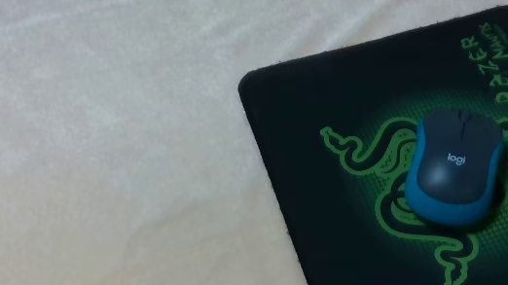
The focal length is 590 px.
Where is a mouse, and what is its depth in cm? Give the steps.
Location: (458, 149)
Endpoints: (412, 158), (496, 177)
Span in the image = sqrt((496 - 412)^2 + (177 - 158)^2) = 86 px
Real span ≈ 5.3 cm
Depth = focal length * real span / span in the image = 590 * 5.3 / 86 = 36.4 cm
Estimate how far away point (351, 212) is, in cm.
39.5
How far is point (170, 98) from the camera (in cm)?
45.3
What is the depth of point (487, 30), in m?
0.477
